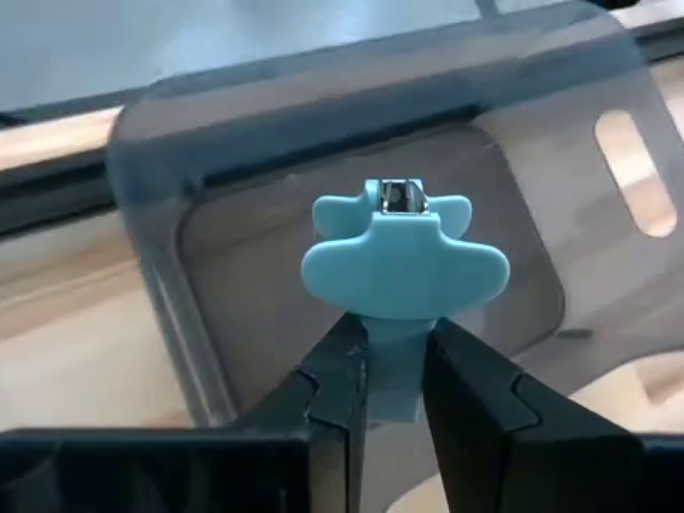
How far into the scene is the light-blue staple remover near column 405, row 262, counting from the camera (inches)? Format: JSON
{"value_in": 3.4}
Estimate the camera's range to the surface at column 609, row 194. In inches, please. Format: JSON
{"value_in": 10.4}
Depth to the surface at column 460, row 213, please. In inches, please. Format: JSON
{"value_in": 4.0}
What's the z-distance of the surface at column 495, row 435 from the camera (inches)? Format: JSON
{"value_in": 2.4}
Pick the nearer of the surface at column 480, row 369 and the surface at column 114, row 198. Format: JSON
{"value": "surface at column 480, row 369"}
